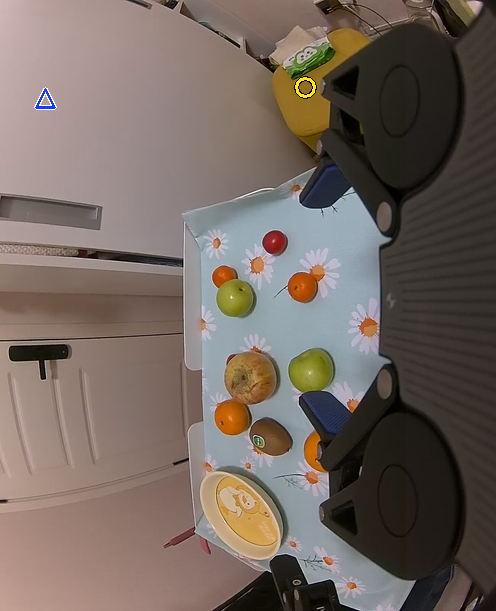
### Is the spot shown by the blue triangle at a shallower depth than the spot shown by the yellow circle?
yes

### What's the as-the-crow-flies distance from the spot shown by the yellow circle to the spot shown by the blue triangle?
0.744 m

